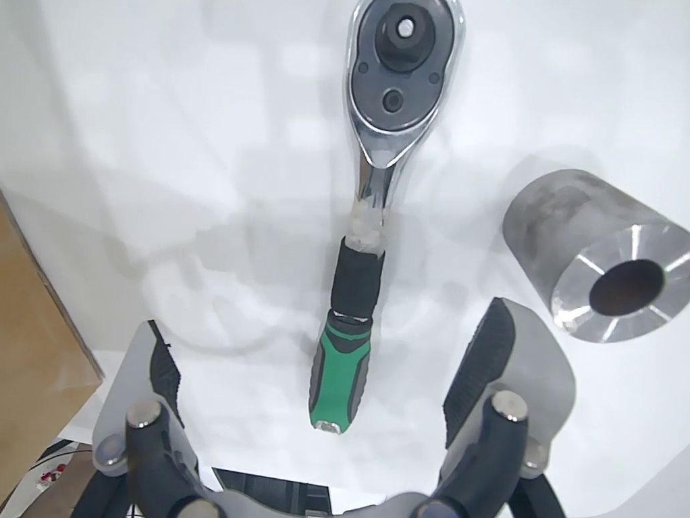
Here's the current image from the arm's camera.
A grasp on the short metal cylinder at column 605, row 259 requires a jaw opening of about 4.1 cm.
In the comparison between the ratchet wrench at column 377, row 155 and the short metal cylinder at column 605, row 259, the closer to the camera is the short metal cylinder.
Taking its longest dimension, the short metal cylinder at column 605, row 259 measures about 5.9 cm.
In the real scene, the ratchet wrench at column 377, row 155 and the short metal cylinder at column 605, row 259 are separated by 7.0 cm, point to point.
